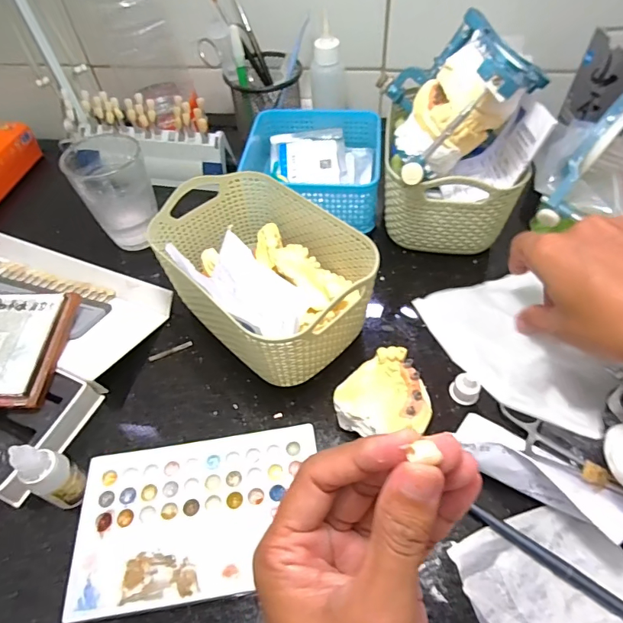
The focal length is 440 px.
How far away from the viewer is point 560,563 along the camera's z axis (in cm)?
25.2

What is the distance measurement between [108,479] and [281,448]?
4.56 inches

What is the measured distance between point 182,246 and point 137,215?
3.03 inches

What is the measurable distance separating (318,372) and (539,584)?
188 mm

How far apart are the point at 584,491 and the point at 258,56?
53.0 centimetres

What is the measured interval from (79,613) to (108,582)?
0.019 meters

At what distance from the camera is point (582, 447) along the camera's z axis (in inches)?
11.49

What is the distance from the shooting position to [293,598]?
0.163m

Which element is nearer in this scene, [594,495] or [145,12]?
[594,495]

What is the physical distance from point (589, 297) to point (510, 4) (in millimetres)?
828

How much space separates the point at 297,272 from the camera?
344mm

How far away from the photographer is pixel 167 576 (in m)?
0.254

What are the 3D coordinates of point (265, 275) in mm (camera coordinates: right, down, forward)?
(-33, -25, 310)

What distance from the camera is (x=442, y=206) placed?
0.363 metres

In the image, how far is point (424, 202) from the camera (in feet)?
1.188

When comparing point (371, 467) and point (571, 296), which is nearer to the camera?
point (371, 467)

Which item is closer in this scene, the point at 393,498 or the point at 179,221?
the point at 393,498

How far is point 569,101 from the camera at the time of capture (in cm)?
48.5

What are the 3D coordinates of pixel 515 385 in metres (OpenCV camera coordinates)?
(0.146, 0.053, 0.312)

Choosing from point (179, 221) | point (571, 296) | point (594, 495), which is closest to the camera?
point (571, 296)

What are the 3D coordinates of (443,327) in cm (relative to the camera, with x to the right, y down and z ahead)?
(10.9, 1.3, 36.2)

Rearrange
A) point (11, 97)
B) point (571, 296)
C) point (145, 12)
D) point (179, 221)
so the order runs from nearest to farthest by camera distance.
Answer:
point (571, 296) → point (179, 221) → point (145, 12) → point (11, 97)

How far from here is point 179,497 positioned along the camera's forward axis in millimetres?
283
